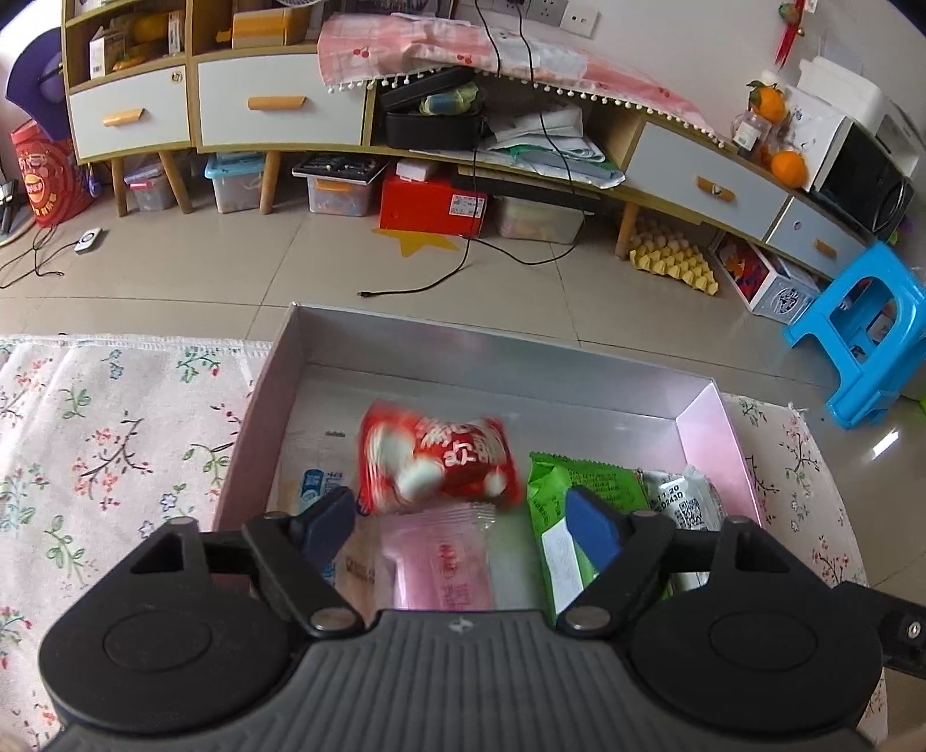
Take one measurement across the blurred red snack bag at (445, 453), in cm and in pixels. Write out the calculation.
Physical span ≈ 7.0 cm
Edge pixels: (357, 459), (509, 449)
Span in pixels = sqrt((509 - 357)^2 + (459 - 449)^2) = 152 px
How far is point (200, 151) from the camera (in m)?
0.69
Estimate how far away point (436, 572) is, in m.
0.15
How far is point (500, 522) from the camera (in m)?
0.20
